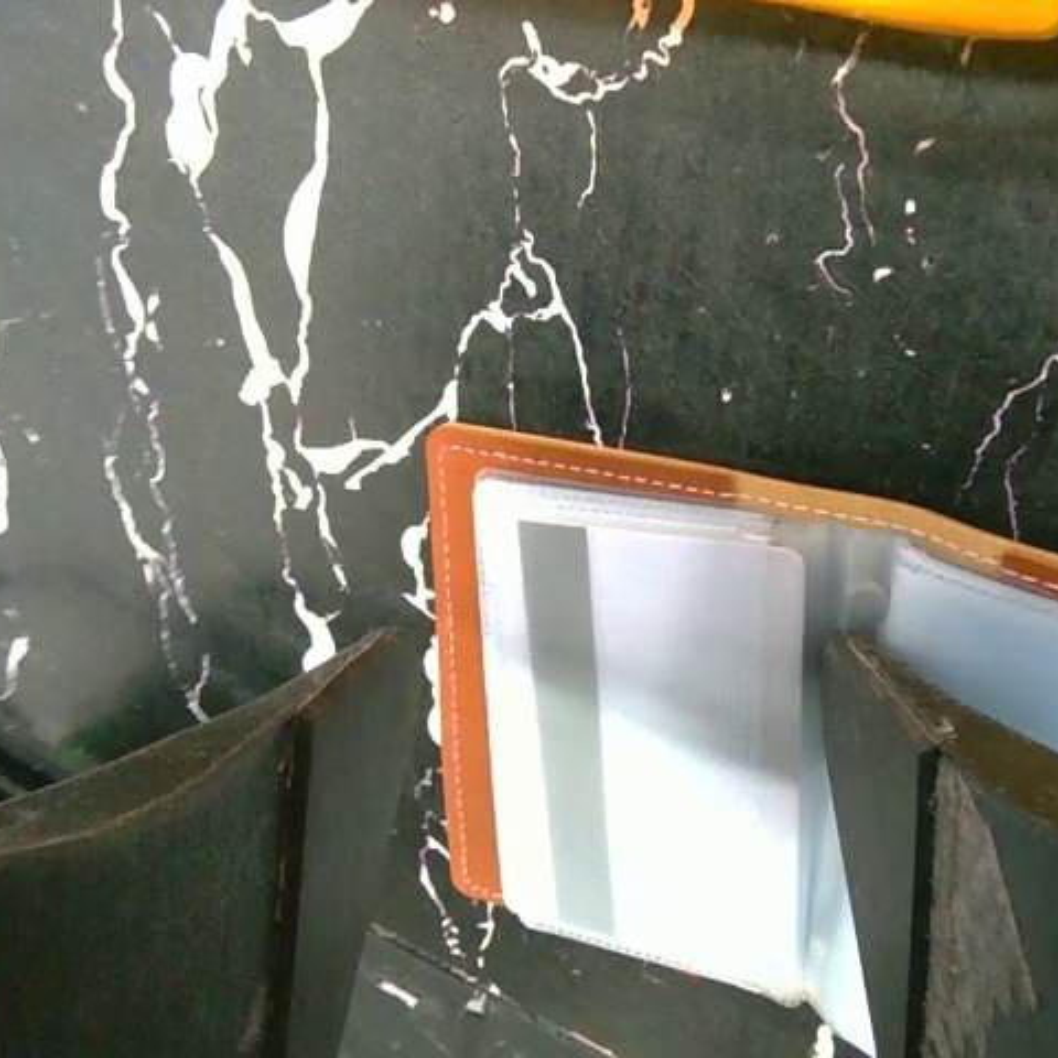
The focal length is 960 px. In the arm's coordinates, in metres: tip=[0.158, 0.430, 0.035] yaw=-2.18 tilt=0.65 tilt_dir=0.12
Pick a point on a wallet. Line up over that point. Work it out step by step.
Wallet: at (651, 578)
Where the gripper would land: (643, 623)
Gap right in the image ≈ 0.001 m
Gap up in the image ≈ 0.008 m
Image right, in the arm's axes = (cos(yaw), sin(yaw)) = (cos(-2.18), sin(-2.18)) = (-0.572, -0.820)
Image up, in the arm's axes = (-sin(yaw), cos(yaw)) = (0.820, -0.572)
Move = gap right * image right + gap up * image up = 0.001 * (-0.572, -0.820) + 0.008 * (0.820, -0.572) = (0.006, -0.005) m
New position = tip + move = (0.158, 0.430) + (0.006, -0.005) = (0.164, 0.425) m
Distance to move = sqrt(0.006^2 + (-0.005)^2) = 0.008 m
Lined up already (within 0.02 m)? 0.008 < 0.02, so yes
